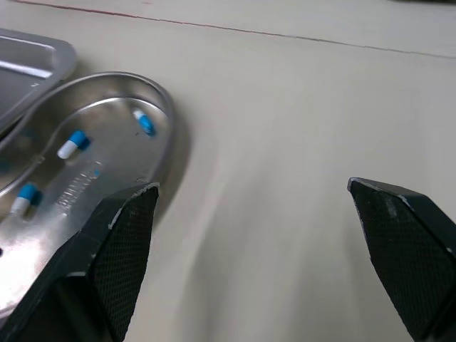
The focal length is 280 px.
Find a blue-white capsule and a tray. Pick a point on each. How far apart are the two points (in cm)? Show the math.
Blue-white capsule: at (78, 138), depth ≈ 19.4 cm
Tray: at (35, 62), depth ≈ 25.4 cm
Difference across the image ≈ 10.7 cm
Depth difference = 25.4 − 19.4 = 6.0 cm
Total distance = √(difference across the image² + depth difference²) = √(10.7² + 6.0²) = 12.3 cm
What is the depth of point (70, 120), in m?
0.20
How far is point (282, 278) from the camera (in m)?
0.13
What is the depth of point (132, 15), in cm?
30.0
